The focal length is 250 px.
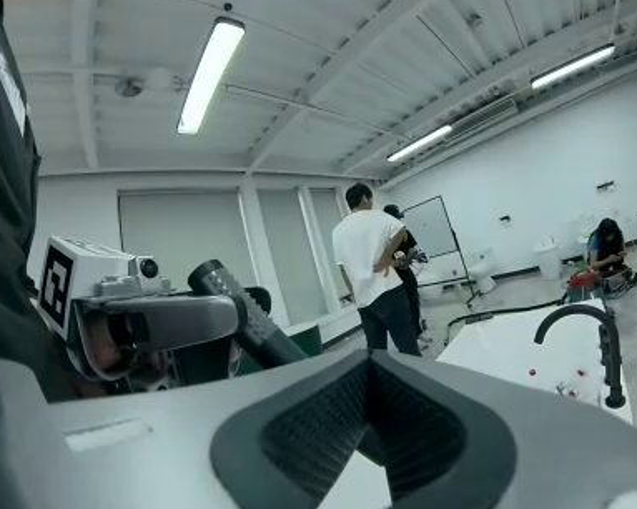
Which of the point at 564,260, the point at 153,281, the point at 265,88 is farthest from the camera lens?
the point at 564,260

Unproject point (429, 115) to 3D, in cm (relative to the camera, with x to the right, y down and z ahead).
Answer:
(152.4, -198.3, 298.4)

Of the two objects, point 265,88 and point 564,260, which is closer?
point 265,88

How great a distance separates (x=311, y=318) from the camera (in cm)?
411.0

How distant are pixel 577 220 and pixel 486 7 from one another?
341.6cm

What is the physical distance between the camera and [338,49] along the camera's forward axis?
1.866 metres

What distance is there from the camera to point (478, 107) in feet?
10.051

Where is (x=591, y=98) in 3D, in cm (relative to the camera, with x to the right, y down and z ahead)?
(423.8, -245.5, 203.8)

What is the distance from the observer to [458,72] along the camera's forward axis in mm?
2267

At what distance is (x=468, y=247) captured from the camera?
4.314 m

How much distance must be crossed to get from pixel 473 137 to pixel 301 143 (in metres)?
2.982

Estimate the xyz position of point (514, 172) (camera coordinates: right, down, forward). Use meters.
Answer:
(3.384, -1.412, 3.361)

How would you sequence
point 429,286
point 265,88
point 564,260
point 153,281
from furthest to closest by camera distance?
point 429,286 > point 564,260 > point 265,88 > point 153,281

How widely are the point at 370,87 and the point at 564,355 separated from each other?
305.3 cm

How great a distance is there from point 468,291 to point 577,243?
2123 mm

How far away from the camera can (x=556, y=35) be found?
139.3 centimetres

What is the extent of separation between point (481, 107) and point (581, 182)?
2.118 meters

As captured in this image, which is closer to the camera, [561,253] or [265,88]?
[265,88]

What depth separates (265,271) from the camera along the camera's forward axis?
145.97 inches

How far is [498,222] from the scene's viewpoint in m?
3.767

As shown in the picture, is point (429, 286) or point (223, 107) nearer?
point (223, 107)

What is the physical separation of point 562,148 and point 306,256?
15.636 feet

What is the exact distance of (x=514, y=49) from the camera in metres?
1.774
